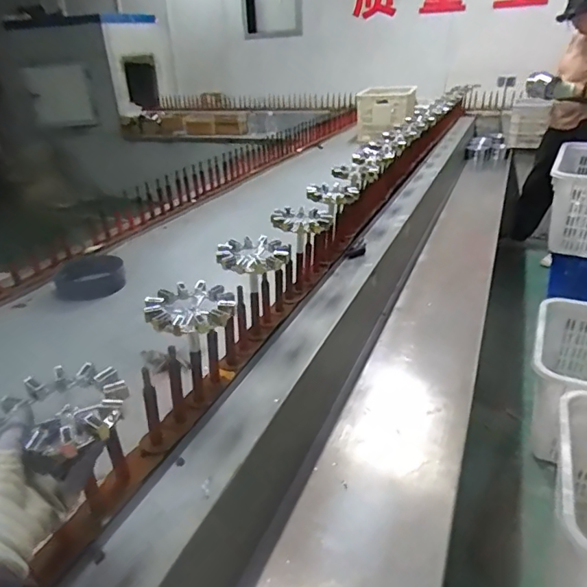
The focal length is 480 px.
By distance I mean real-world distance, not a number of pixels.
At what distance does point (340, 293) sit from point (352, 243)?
0.927 ft

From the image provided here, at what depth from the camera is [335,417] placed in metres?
0.979

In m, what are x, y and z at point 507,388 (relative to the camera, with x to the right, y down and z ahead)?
(1.014, 0.451, 2.279)

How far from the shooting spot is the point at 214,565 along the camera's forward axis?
2.236 ft

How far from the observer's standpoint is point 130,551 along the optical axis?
0.554m

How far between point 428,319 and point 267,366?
616mm

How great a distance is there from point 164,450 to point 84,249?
879 mm

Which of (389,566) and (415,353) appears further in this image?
(415,353)

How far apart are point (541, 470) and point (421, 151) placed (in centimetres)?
134.0

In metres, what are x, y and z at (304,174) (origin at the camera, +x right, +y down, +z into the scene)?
(0.047, -0.530, 2.141)

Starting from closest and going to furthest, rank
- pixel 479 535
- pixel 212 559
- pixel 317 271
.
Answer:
pixel 212 559
pixel 317 271
pixel 479 535

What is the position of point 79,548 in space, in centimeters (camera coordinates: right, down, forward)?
(-25.1, 29.9, 56.3)

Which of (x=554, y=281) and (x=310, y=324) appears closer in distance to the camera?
(x=310, y=324)

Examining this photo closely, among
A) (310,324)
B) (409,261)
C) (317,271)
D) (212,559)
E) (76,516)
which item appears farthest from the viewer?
(409,261)

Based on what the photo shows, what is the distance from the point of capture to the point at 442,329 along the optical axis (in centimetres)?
127.4

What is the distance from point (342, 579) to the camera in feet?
2.277

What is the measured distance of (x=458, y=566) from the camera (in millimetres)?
1214

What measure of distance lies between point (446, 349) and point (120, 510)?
2.826 feet

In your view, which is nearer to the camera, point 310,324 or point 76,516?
point 76,516

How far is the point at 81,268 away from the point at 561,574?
1583 millimetres

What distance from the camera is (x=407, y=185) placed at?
1852mm

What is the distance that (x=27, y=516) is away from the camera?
15.86 inches

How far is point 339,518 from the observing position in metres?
0.786
